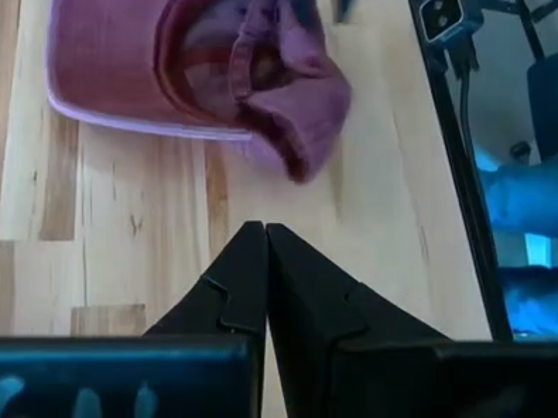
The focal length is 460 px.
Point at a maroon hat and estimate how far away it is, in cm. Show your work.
Position in the image: (188, 58)
Endpoints: (53, 5), (349, 88)
Size in pixels = sqrt((349 - 53)**2 + (88 - 5)**2) = 307 px
True size ~ 22.6 cm
Depth = focal length * true size / size in pixels = 460 * 22.6 / 307 = 33.9 cm
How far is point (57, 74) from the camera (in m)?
0.315
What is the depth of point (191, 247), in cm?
31.6
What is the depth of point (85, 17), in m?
0.335
